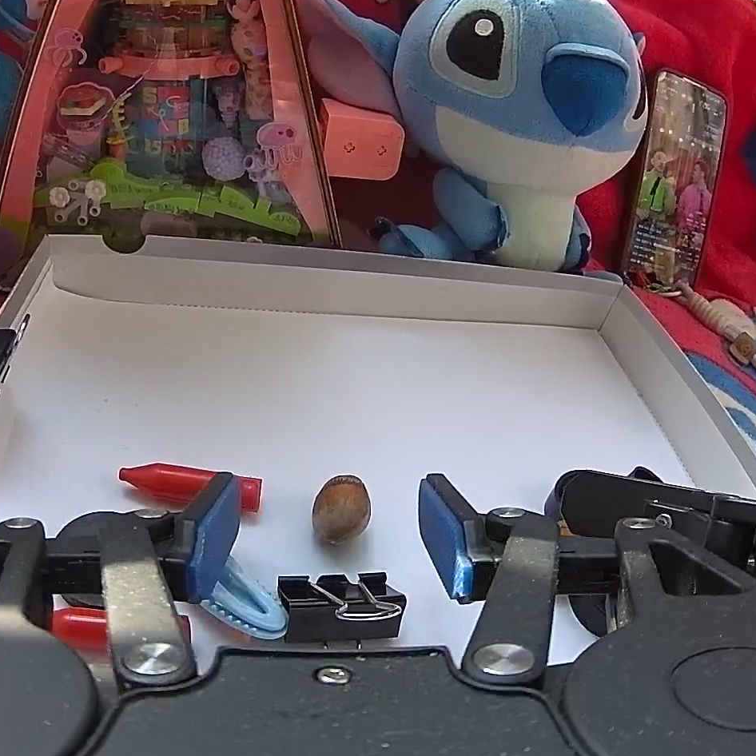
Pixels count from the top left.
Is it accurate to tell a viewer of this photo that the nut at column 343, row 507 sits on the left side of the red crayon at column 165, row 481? no
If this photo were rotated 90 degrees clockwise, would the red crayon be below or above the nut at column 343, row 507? above
